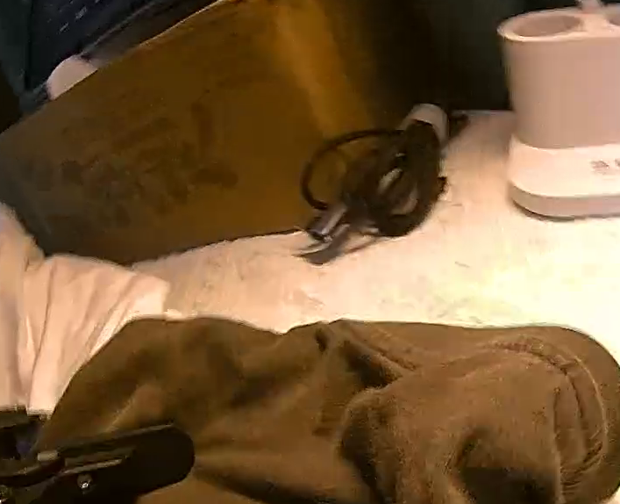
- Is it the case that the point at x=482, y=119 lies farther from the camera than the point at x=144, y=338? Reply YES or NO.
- YES
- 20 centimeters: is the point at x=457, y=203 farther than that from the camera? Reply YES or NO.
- YES
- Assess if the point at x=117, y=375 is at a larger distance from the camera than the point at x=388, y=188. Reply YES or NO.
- NO
